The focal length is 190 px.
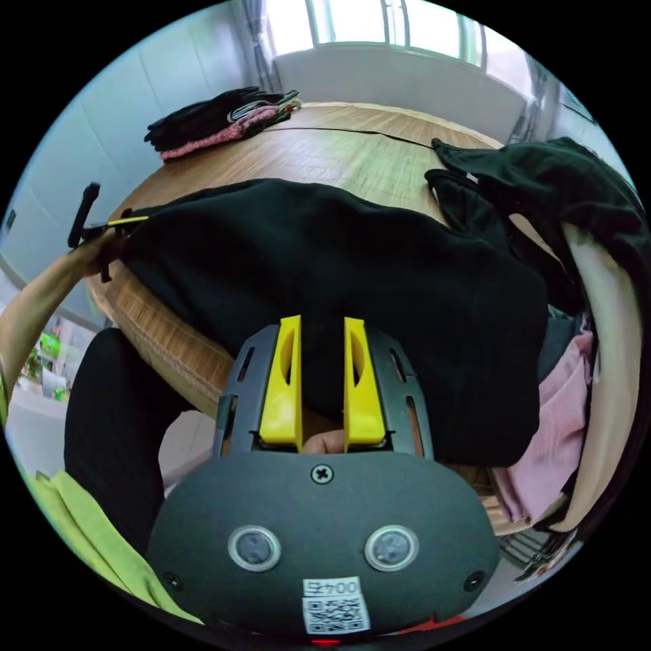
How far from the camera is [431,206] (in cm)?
25.2

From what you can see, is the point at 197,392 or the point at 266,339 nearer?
the point at 266,339

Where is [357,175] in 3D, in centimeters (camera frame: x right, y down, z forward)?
(5.9, -28.1, 29.0)

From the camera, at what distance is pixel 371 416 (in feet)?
0.21

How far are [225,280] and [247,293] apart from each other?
0.04 metres

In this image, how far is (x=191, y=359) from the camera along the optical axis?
182 millimetres

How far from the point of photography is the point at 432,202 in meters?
0.26

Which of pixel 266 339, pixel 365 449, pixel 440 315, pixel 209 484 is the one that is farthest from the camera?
pixel 440 315

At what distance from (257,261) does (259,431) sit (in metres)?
0.17

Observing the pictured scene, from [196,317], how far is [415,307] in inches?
9.11

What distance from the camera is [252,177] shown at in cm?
32.0

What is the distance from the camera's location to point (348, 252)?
0.19 meters

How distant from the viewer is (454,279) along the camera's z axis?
0.559 feet

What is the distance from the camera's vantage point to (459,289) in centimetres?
16.5

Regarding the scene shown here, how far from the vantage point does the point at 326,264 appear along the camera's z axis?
0.18m

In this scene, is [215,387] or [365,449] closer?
[365,449]

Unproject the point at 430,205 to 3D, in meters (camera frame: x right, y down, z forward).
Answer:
(0.174, -0.202, 0.253)

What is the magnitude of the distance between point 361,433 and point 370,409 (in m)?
0.01

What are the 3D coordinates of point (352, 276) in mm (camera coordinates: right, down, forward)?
(26, -47, 179)

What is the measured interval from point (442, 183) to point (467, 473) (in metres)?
0.41

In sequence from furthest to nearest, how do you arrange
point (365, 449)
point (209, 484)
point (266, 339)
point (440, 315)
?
1. point (440, 315)
2. point (266, 339)
3. point (365, 449)
4. point (209, 484)

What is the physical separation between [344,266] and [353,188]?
19.7cm
